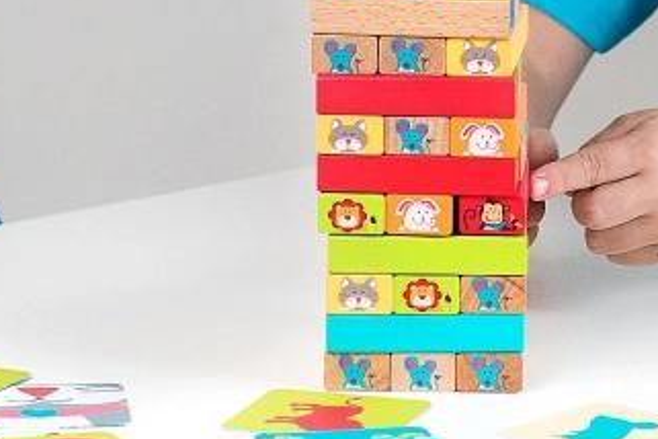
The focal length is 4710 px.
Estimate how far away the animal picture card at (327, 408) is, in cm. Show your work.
Opposite edges: (239, 412), (426, 410)
Actual size: about 7.0 cm
Size in pixels = sqrt((426 - 239)^2 + (412 - 410)^2) = 187 px
Depth = focal length * actual size / size in pixels = 4710 * 7.0 / 187 = 176.3 cm
